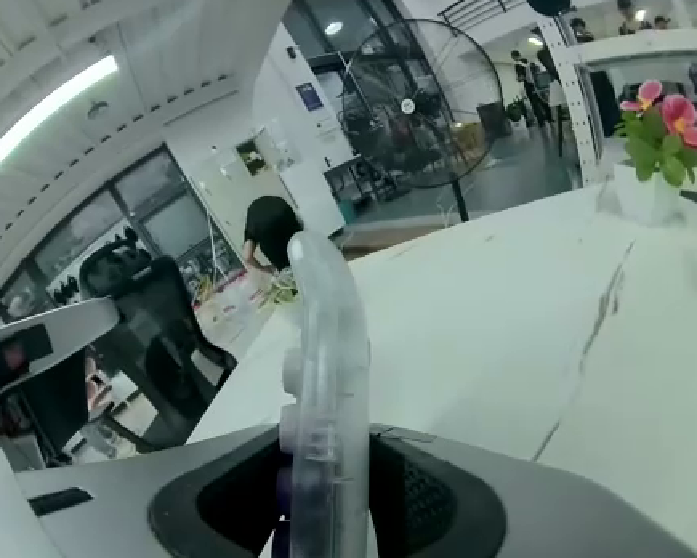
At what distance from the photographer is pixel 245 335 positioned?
2278 millimetres

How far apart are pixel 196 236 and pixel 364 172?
2611mm

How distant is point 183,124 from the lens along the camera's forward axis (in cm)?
245.9

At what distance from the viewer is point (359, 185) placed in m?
3.707

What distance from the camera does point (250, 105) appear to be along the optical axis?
2819mm

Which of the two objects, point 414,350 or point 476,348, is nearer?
point 476,348

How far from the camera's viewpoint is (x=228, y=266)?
311.2 centimetres

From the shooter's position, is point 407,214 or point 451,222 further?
point 407,214

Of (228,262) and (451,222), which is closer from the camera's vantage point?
(451,222)

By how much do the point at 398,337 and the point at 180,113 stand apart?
369.4 cm

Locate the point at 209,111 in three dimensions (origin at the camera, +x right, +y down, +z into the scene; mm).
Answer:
(-1760, -2242, 2581)

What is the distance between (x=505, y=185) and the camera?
1.811m

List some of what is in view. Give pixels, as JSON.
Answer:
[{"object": "calculator", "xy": [327, 420]}]

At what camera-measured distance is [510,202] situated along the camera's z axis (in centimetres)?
150.4

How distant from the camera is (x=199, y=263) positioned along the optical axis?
2947 mm

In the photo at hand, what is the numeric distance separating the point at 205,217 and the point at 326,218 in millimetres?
1634

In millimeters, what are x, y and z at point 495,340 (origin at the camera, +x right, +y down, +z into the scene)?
(124, 49, 183)

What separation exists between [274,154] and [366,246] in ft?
5.234
